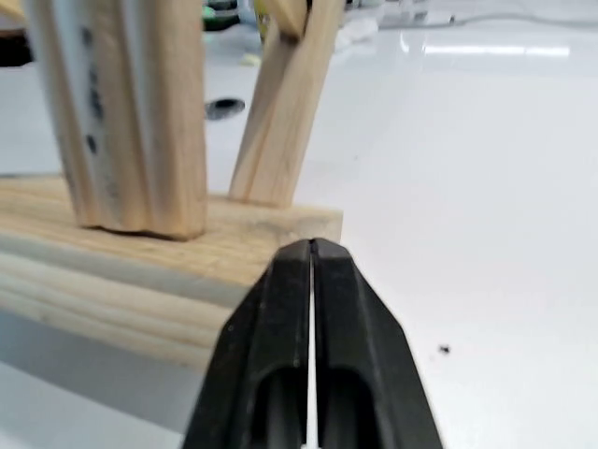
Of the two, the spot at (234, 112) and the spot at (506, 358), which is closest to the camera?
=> the spot at (506, 358)
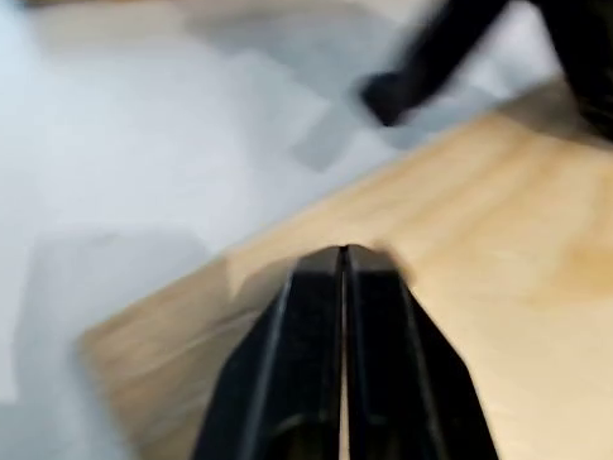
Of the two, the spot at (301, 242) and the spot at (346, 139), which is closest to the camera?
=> the spot at (301, 242)
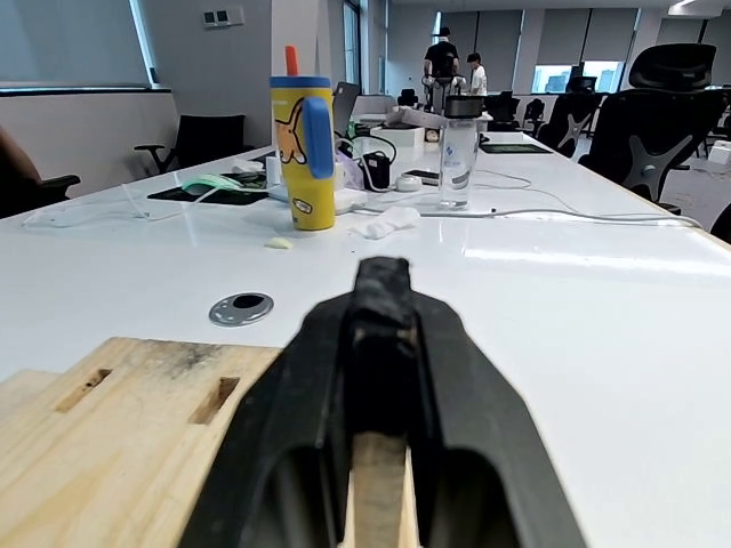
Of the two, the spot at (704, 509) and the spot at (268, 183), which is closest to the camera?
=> the spot at (704, 509)
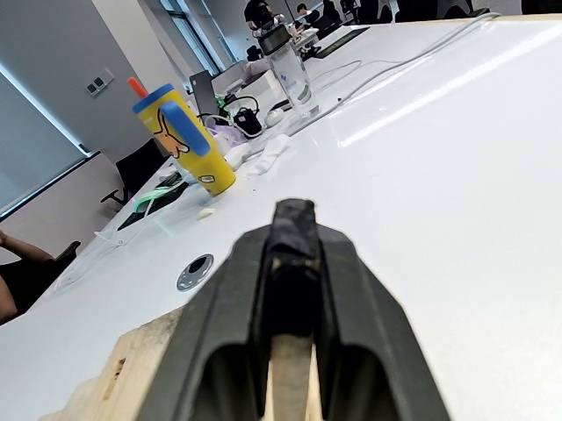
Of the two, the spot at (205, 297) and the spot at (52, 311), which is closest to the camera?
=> the spot at (205, 297)
